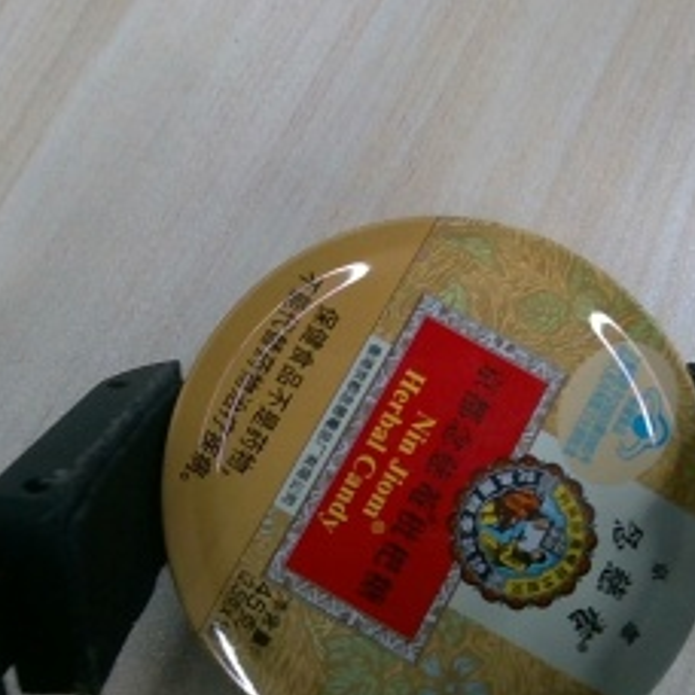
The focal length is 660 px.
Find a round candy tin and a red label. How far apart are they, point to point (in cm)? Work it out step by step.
Round candy tin: at (440, 474), depth ≈ 7.5 cm
Red label: at (458, 397), depth ≈ 7.6 cm
Gap across the image ≈ 0.9 cm
Depth gap = 7.6 − 7.5 = 0.1 cm
Total distance = √(gap across the image² + depth gap²) = √(0.9² + 0.1²) = 0.9 cm
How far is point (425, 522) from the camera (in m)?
0.07
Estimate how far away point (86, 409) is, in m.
0.08
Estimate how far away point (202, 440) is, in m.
0.08
